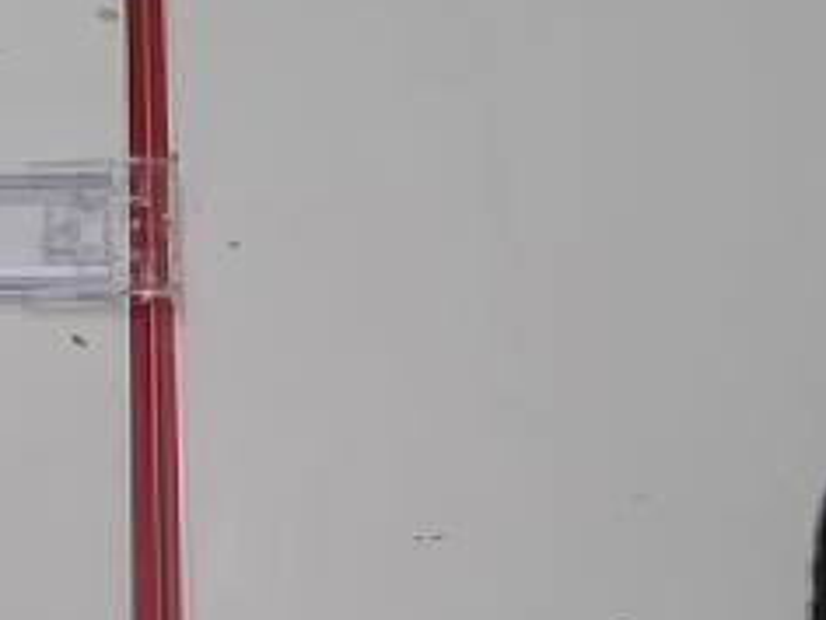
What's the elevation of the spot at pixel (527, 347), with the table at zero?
0.0 cm
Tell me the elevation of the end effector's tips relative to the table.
22.7 cm
